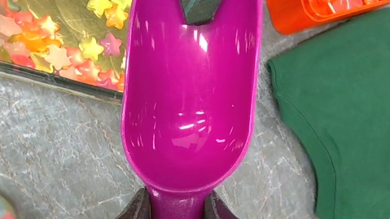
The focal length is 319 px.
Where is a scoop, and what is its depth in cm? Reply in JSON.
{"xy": [188, 95], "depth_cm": 15.6}
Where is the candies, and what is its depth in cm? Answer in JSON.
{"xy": [33, 41], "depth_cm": 26.6}
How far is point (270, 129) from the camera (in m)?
0.38
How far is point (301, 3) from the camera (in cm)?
32.6
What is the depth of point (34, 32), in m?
0.27
